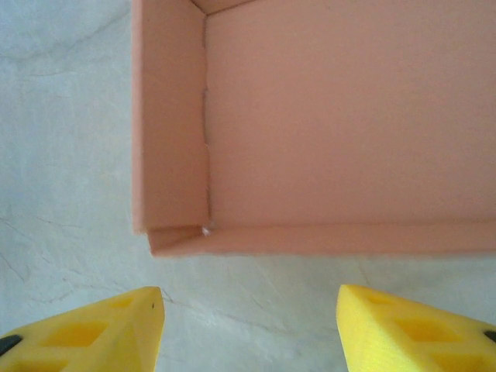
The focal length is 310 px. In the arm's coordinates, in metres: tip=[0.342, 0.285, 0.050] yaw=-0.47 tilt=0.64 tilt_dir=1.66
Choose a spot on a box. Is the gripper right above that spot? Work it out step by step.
Box: pixel (304, 127)
Where the gripper would land: (281, 277)
Error right in the picture ≈ 0.012 m
Error up in the picture ≈ 0.061 m
Picture right, in the arm's axes = (cos(yaw), sin(yaw)) = (cos(-0.47), sin(-0.47)) = (0.892, -0.453)
Picture up, in the arm's axes = (-sin(yaw), cos(yaw)) = (0.453, 0.892)
Move = error right × picture right + error up × picture up = 0.012 × (0.892, -0.453) + 0.061 × (0.453, 0.892) = (0.038, 0.049) m
New position = tip + move = (0.342, 0.285) + (0.038, 0.049) = (0.380, 0.334) m
Distance to move = √(0.038² + 0.049²) = 0.062 m
Lined up (within 0.02 m)? 0.062 ≥ 0.02, so no
